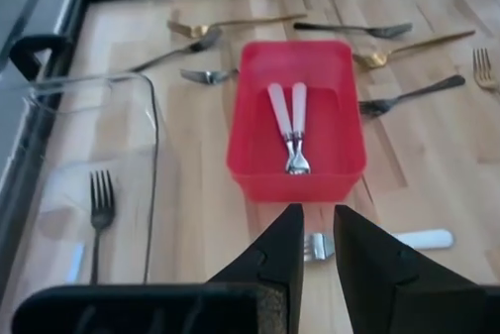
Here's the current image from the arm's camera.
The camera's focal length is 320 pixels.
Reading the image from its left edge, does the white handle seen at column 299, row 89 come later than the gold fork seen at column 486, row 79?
No

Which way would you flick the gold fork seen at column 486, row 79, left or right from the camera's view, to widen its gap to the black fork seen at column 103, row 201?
Right

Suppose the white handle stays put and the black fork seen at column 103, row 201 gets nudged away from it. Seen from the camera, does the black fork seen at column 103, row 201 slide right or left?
Left

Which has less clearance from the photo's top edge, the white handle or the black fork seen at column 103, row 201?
The white handle

